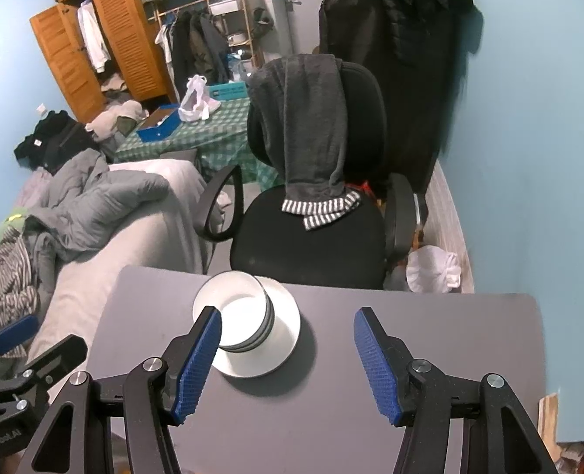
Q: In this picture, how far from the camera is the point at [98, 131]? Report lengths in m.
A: 1.576 m.
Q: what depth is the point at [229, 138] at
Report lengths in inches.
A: 57.8 in.
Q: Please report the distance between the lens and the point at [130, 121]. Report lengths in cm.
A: 164.6 cm.
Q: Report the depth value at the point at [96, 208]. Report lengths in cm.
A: 87.3 cm.
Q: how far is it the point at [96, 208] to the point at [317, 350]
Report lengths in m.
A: 0.995 m.
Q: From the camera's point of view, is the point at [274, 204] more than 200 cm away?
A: No.
